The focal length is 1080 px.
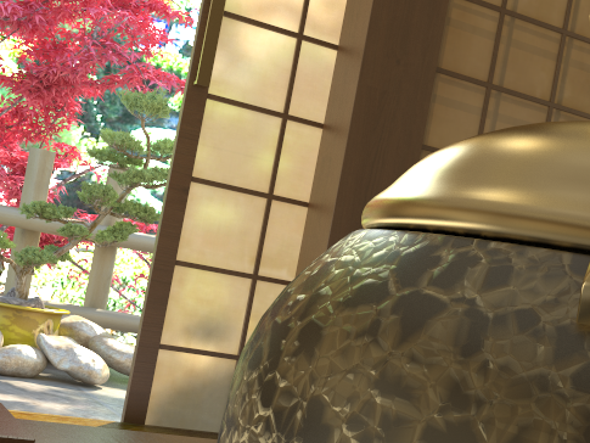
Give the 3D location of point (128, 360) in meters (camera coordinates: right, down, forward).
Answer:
(-0.74, 0.62, 4.85)

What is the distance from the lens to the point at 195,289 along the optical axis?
10.6ft

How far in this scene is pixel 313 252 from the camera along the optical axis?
325 cm

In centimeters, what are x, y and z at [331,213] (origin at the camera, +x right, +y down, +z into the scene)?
(11, -2, 319)

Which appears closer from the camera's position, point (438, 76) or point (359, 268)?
point (359, 268)

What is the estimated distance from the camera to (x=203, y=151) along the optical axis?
3228 millimetres

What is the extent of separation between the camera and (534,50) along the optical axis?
11.7 ft

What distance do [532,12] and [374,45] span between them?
665mm

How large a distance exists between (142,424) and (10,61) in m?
6.52

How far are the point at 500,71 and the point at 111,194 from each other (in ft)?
6.77

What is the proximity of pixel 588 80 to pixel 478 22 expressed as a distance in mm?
477

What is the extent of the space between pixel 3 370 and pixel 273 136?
1781 millimetres

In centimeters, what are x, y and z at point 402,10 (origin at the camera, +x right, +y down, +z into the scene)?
(32, -63, 325)

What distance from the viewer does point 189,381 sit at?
3225 mm

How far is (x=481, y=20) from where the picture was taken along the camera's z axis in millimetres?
3475

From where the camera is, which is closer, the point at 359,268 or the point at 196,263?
the point at 359,268

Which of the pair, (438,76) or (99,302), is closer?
(438,76)

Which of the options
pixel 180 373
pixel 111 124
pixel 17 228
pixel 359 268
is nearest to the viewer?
pixel 359 268

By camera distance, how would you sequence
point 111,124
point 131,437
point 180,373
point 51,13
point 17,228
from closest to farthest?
point 131,437 → point 180,373 → point 17,228 → point 51,13 → point 111,124

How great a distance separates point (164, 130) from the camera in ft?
31.2

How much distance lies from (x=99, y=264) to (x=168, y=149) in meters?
0.95

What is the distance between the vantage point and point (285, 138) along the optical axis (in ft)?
10.9

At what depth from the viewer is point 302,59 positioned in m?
3.35
